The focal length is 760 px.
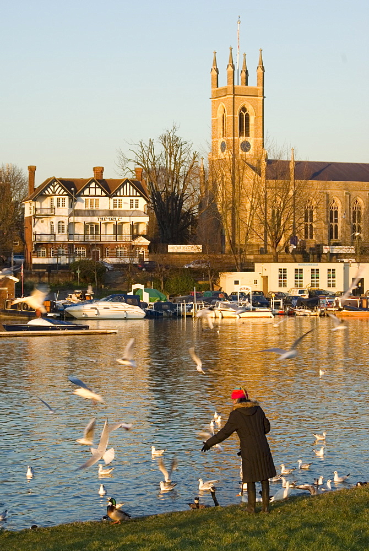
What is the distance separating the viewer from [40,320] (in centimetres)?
5122

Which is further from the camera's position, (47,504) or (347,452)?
(347,452)

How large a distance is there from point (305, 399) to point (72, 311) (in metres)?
41.0

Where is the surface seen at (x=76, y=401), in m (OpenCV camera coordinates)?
(-3.66, 4.28, 25.98)

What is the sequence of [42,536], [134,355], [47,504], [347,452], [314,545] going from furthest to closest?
[134,355], [347,452], [47,504], [42,536], [314,545]

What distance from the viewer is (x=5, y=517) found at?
539 inches

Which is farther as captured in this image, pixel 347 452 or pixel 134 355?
pixel 134 355

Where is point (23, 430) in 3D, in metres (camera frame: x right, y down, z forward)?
(-4.39, 4.24, 20.89)

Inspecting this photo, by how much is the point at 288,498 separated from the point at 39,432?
904 cm

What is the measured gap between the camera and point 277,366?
35.8 meters

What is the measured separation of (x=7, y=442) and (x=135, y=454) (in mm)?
3479

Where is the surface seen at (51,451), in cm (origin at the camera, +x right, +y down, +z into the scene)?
(-325, 430, 1864)

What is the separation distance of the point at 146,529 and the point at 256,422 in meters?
2.43

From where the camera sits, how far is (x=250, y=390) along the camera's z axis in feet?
90.4

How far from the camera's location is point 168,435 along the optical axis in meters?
20.3

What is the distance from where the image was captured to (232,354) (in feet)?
131

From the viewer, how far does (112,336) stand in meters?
49.4

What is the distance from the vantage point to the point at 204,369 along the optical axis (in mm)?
33938

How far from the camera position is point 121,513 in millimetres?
12805

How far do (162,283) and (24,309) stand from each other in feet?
69.7

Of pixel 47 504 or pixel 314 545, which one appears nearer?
pixel 314 545

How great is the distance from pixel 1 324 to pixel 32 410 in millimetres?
32373

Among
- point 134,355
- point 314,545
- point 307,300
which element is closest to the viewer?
point 314,545
